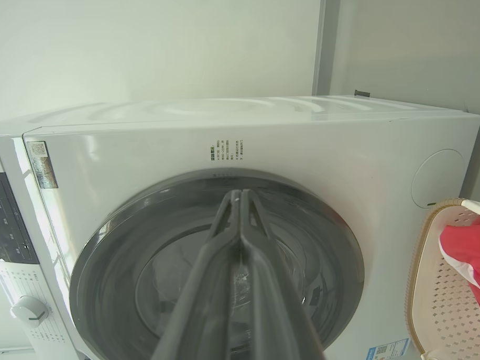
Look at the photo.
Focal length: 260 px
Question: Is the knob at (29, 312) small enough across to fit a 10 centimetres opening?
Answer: Yes.

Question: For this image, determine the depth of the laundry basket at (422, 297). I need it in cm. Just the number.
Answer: 46.1

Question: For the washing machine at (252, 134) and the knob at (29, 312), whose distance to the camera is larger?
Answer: knob

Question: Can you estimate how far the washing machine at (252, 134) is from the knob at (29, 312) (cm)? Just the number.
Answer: 53.0

